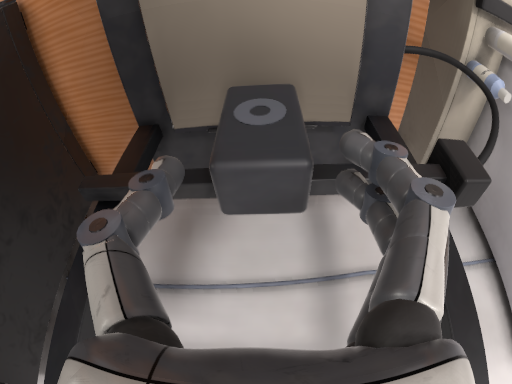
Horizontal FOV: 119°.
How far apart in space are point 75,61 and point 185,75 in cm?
24.8

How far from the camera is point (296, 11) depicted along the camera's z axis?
19.1 cm

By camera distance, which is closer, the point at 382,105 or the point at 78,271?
the point at 78,271

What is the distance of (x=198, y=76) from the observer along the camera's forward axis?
0.247m

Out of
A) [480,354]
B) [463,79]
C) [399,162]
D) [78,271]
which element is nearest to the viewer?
[399,162]

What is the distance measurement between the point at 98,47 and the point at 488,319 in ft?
2.766

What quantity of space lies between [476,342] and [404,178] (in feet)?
0.591

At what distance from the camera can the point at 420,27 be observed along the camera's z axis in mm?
253

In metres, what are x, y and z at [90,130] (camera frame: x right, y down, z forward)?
(-0.332, -0.123, 0.410)

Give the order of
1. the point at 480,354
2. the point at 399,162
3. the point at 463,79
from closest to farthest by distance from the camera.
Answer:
the point at 399,162, the point at 480,354, the point at 463,79

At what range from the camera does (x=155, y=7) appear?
0.602ft

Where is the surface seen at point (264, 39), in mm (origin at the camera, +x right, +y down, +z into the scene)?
(9, -153, 216)

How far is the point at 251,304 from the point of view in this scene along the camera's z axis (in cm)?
37.5

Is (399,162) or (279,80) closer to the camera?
(399,162)

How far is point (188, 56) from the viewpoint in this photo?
0.229m

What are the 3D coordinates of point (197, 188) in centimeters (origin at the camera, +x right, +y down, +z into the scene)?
(-5.2, -0.3, 21.6)

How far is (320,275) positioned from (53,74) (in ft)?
1.981

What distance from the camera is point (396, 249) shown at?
0.178 ft

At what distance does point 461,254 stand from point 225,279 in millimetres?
485

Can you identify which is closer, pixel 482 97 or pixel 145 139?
pixel 145 139

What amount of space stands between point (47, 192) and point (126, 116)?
0.665ft

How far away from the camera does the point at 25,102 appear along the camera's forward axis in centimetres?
26.1

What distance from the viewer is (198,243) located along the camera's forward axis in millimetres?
457
